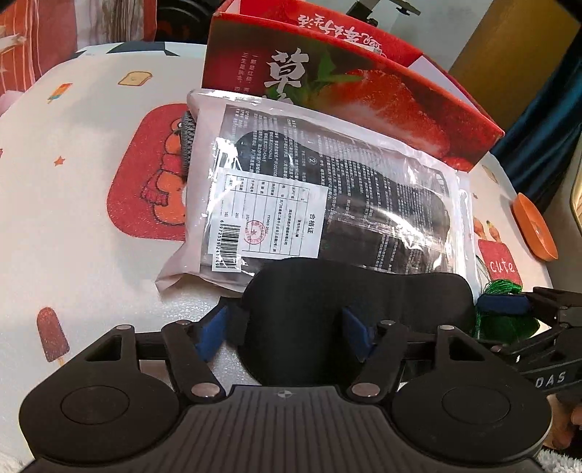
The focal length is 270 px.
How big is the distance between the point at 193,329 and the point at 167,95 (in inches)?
11.44

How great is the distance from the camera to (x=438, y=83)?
11.59 inches

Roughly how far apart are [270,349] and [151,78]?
1.158 ft

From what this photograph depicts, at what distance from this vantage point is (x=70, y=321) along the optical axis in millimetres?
129

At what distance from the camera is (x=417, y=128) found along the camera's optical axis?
216 mm

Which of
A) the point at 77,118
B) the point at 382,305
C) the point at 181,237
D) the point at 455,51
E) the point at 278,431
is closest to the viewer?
the point at 278,431

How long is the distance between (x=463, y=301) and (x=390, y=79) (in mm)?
197

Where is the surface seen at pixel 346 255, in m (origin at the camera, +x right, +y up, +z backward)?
(0.041, -0.007, -0.181)

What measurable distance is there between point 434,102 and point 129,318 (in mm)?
289

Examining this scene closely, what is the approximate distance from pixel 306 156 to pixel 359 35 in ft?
0.985

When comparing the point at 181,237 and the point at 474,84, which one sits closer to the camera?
the point at 181,237

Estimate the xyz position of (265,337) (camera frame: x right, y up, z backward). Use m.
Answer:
(-0.011, -0.050, -0.140)

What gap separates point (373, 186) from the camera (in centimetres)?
19.2

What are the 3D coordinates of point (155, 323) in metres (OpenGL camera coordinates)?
(-0.081, -0.049, -0.150)

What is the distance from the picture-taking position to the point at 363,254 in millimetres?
184

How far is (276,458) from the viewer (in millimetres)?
38

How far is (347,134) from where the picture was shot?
205 mm

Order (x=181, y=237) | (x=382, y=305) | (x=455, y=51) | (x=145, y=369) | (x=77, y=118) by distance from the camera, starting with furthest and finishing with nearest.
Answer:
(x=455, y=51)
(x=77, y=118)
(x=181, y=237)
(x=382, y=305)
(x=145, y=369)

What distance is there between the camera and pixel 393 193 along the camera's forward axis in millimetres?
198

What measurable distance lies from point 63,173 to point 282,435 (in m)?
0.259

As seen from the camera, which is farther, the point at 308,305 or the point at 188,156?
the point at 188,156

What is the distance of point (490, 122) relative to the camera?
19.9cm

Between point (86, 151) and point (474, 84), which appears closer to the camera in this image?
point (86, 151)
